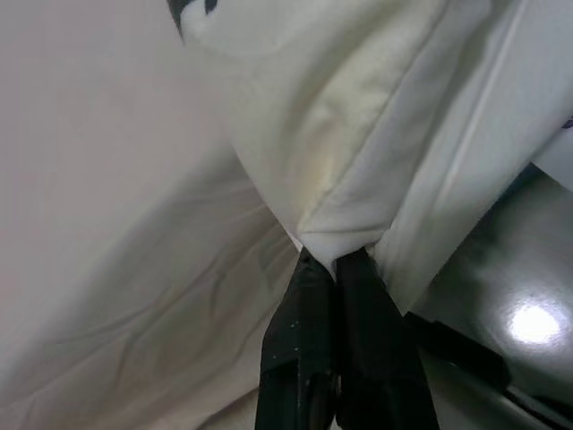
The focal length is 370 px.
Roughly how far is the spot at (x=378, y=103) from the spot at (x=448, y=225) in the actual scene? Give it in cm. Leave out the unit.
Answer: 3.9
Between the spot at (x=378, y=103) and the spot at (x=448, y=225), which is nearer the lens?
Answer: spot at (x=378, y=103)
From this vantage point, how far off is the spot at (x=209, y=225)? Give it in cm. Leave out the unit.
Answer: 27.2
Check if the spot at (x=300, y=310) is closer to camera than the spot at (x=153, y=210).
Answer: Yes
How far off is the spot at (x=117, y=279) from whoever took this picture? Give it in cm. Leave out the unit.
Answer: 27.1
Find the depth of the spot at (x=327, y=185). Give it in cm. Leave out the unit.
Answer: 7.8
